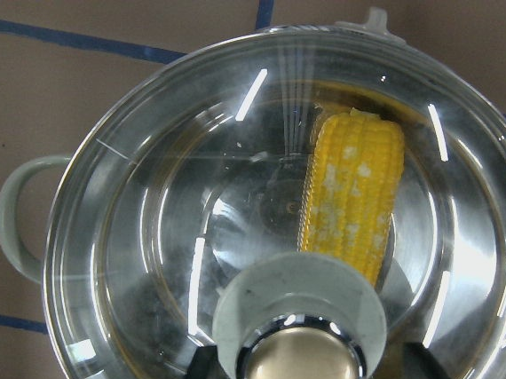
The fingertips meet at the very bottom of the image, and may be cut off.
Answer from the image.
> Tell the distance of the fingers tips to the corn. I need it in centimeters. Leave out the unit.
10.7
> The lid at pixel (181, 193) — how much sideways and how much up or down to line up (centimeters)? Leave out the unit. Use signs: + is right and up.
(-7.4, +6.2)
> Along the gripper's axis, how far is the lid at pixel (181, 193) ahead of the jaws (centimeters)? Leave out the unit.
10.6
